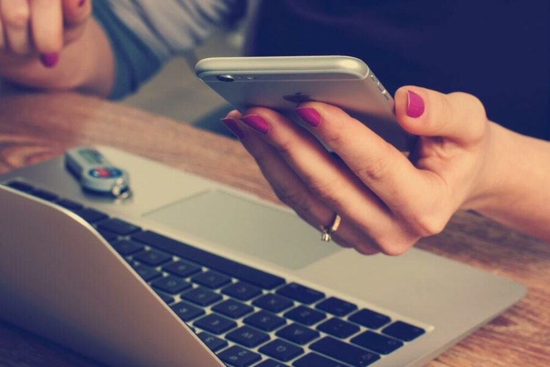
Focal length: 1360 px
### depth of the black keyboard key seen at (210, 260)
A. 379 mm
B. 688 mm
B

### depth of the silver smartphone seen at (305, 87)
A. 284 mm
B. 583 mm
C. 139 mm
B

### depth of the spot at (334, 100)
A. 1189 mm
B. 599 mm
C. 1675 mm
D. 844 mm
B

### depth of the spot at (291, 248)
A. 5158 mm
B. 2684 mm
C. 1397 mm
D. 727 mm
D

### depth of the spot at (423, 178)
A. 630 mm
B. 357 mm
A

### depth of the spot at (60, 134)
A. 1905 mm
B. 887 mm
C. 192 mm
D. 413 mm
B

